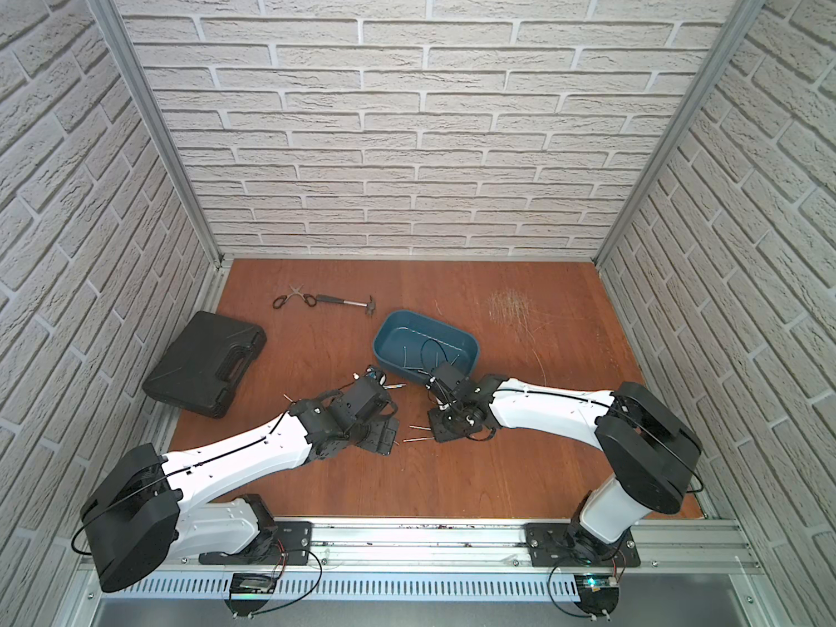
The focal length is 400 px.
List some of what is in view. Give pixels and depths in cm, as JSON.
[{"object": "small black-handled hammer", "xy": [370, 306], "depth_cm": 110.0}, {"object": "black plastic tool case", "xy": [199, 374], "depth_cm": 91.5}, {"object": "black-handled scissors", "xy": [279, 301], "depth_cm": 112.2}]
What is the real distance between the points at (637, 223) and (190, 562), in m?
1.307
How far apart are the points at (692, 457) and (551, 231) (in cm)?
82.8
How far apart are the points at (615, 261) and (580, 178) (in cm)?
31.2
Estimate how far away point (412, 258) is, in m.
1.258
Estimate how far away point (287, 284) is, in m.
1.160
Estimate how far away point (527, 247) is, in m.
1.246
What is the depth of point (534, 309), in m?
1.118
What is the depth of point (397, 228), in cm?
119.6
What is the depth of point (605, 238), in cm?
120.3
